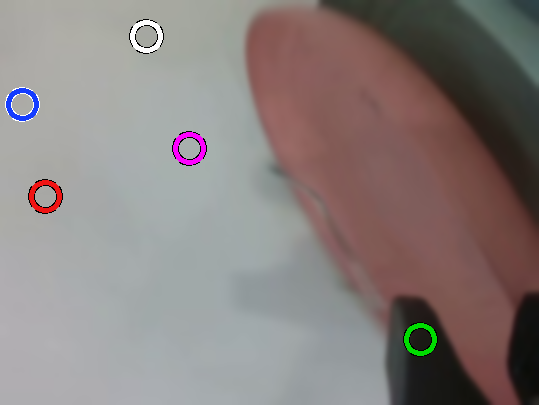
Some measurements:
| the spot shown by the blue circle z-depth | 12.7 inches. |
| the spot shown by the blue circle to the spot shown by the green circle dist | 11.8 inches. |
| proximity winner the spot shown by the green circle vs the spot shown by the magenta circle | The spot shown by the green circle. |
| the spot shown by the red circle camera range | 12.9 inches. |
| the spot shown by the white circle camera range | 12.8 inches. |
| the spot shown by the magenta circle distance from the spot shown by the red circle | 3.8 inches. |
